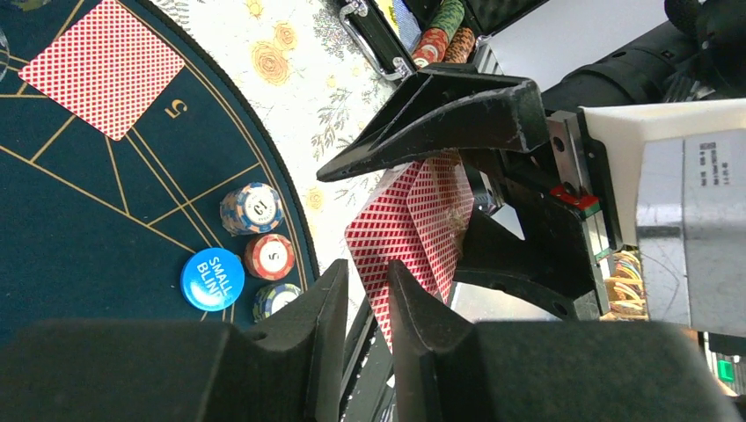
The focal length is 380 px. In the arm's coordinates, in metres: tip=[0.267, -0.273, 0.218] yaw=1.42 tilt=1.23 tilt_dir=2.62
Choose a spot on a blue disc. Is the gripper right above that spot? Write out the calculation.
Blue disc: pixel (213, 274)
Spot straight below the gripper: (369, 262)
Offset right in the picture ~ 0.022 m (measured in the arm's xy plane; from this camera angle, the point appears left of the landing spot)
Offset up in the picture ~ 0.002 m
Picture right, in the arm's axes = (cos(yaw), sin(yaw)) = (cos(1.42), sin(1.42)) = (0.150, 0.989)
Picture up, in the arm's axes = (-sin(yaw), cos(yaw)) = (-0.989, 0.150)
Move = offset right * picture right + offset up * picture up = 0.022 * (0.150, 0.989) + 0.002 * (-0.989, 0.150) = (0.001, 0.022) m
Target = tip + move = (0.267, -0.273) + (0.001, 0.022) = (0.268, -0.251) m
Distance to move = sqrt(0.001**2 + 0.022**2) = 0.022 m
Lined up (within 0.02 m)? 0.022 >= 0.02, so no
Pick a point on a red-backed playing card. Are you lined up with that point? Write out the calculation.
Red-backed playing card: pixel (105, 69)
Spot straight below the gripper: (369, 262)
Offset right in the picture ~ -0.067 m
Offset up in the picture ~ 0.143 m
Picture right, in the arm's axes = (cos(yaw), sin(yaw)) = (cos(1.42), sin(1.42)) = (0.150, 0.989)
Picture up, in the arm's axes = (-sin(yaw), cos(yaw)) = (-0.989, 0.150)
Move = offset right * picture right + offset up * picture up = -0.067 * (0.150, 0.989) + 0.143 * (-0.989, 0.150) = (-0.151, -0.045) m
Target = tip + move = (0.267, -0.273) + (-0.151, -0.045) = (0.116, -0.318) m
Distance to move = sqrt((-0.151)**2 + (-0.045)**2) = 0.158 m
Lined up (within 0.02 m)? 0.158 >= 0.02, so no
